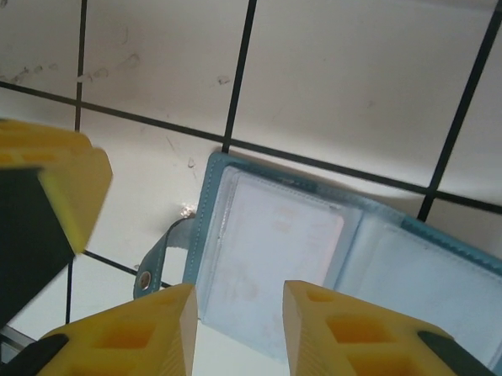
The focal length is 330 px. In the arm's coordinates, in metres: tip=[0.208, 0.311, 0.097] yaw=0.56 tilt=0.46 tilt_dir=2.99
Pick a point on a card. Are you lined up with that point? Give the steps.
Card: at (275, 241)
Going straight down, the gripper lands at: (294, 220)
Error right in the image ≈ -0.010 m
Error up in the image ≈ -0.012 m
Image right, in the arm's axes = (cos(yaw), sin(yaw)) = (cos(0.56), sin(0.56)) = (0.847, 0.531)
Image up, in the arm's axes = (-sin(yaw), cos(yaw)) = (-0.531, 0.847)
Move = error right * image right + error up * image up = -0.010 * (0.847, 0.531) + (-0.012) * (-0.531, 0.847) = (-0.002, -0.015) m
Goal = tip + move = (0.208, 0.311) + (-0.002, -0.015) = (0.206, 0.296) m
Distance to move = sqrt((-0.002)^2 + (-0.015)^2) = 0.015 m
Lined up (within 0.02 m)? 0.015 < 0.02, so yes
